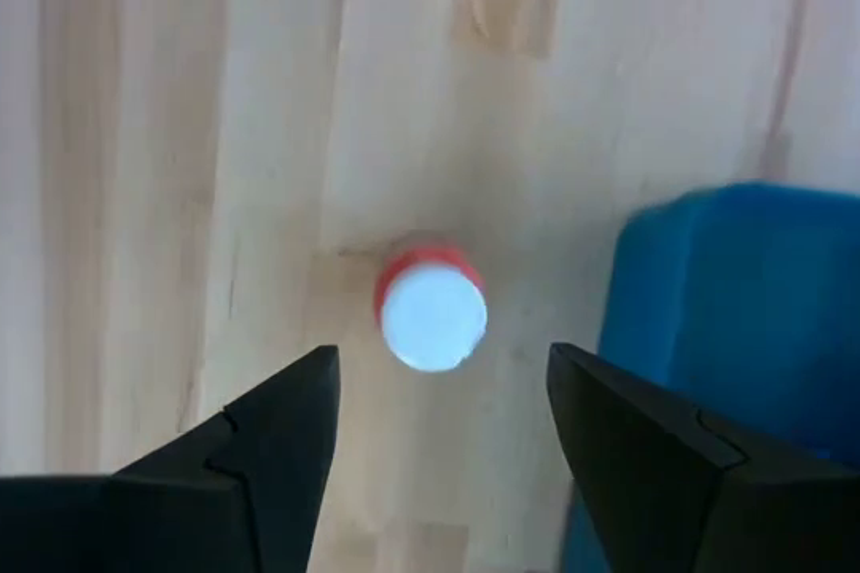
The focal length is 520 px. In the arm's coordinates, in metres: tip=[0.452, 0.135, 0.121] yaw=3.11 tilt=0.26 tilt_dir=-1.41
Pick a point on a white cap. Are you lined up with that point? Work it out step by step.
White cap: pixel (432, 307)
Going straight down, the gripper lands at: (453, 347)
Offset right in the picture ~ -0.005 m
Offset up in the picture ~ 0.010 m
Picture right, in the arm's axes = (cos(yaw), sin(yaw)) = (cos(3.11), sin(3.11)) = (-1.000, 0.032)
Picture up, in the arm's axes = (-sin(yaw), cos(yaw)) = (-0.032, -1.000)
Move = offset right * picture right + offset up * picture up = -0.005 * (-1.000, 0.032) + 0.010 * (-0.032, -1.000) = (0.005, -0.010) m
Goal = tip + move = (0.452, 0.135) + (0.005, -0.010) = (0.457, 0.125) m
Distance to move = sqrt(0.005**2 + (-0.010)**2) = 0.011 m
Lined up (within 0.02 m)? 0.011 < 0.02, so yes
